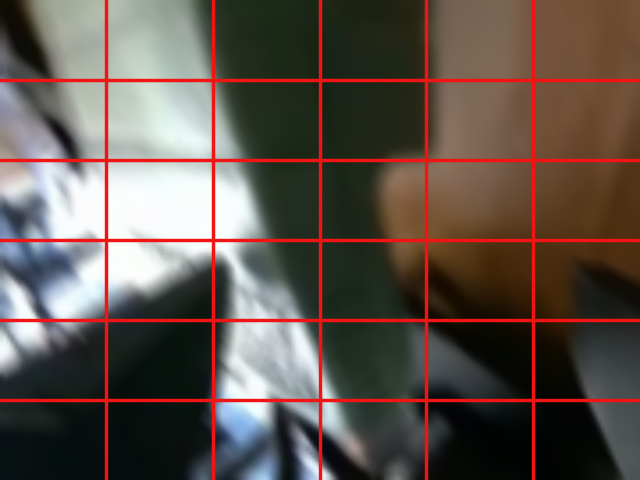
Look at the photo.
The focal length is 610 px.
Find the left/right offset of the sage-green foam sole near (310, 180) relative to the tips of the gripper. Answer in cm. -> Left 1.7cm.
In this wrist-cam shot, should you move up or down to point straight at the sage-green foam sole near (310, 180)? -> Up.
